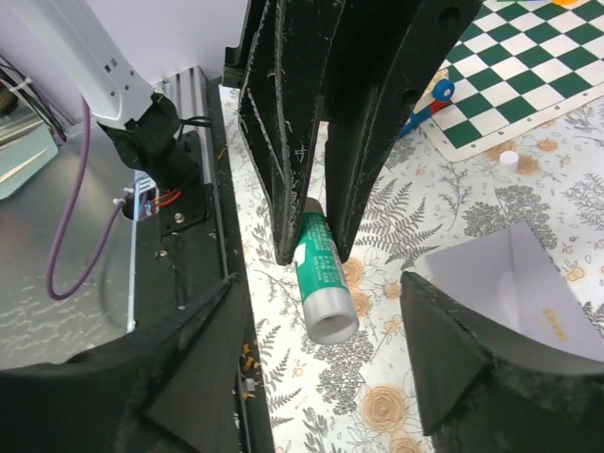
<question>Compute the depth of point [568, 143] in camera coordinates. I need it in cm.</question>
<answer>Maybe 44.8 cm.</answer>
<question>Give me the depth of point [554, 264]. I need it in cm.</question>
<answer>I'd estimate 38.0 cm.</answer>
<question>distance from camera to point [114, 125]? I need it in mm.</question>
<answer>Around 495 mm.</answer>
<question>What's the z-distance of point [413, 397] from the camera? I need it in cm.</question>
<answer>I'd estimate 35.9 cm.</answer>
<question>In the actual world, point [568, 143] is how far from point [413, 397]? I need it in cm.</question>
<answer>Straight line: 33.4 cm.</answer>
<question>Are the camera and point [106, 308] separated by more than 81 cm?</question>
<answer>no</answer>
